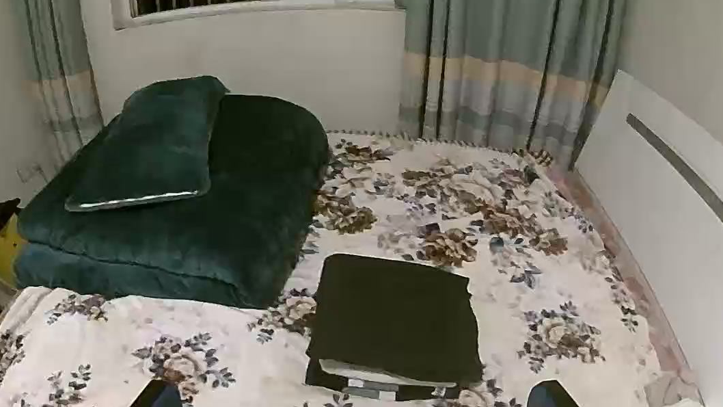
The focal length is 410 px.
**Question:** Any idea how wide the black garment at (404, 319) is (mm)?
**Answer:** 304 millimetres

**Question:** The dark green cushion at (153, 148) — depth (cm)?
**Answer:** 96.1 centimetres

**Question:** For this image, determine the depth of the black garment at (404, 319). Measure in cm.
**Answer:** 74.8 centimetres

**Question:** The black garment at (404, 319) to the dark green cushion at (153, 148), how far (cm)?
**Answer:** 75.9 centimetres

